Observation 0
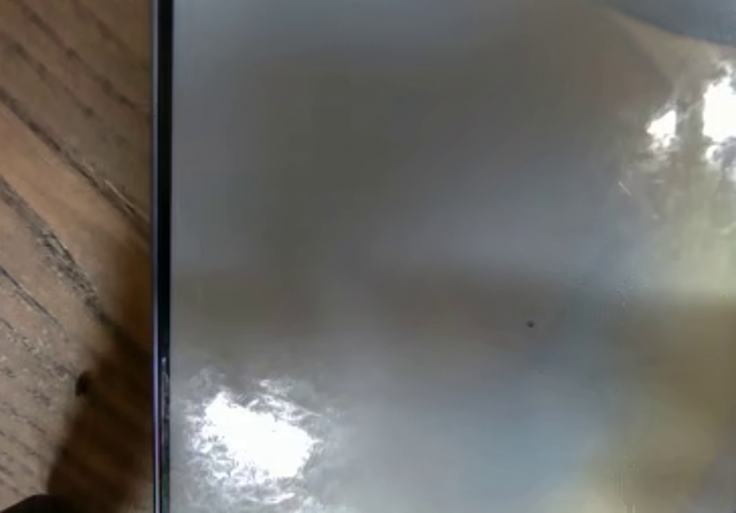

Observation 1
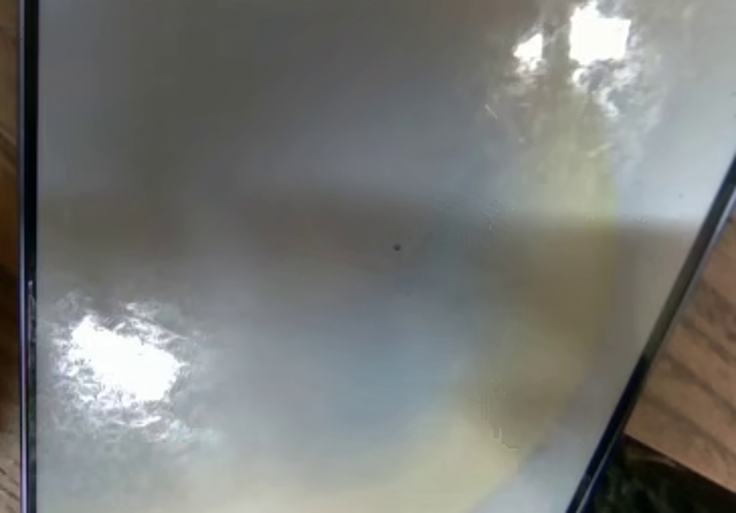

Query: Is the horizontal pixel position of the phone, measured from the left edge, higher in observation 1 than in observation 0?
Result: no
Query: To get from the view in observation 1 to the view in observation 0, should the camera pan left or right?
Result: left
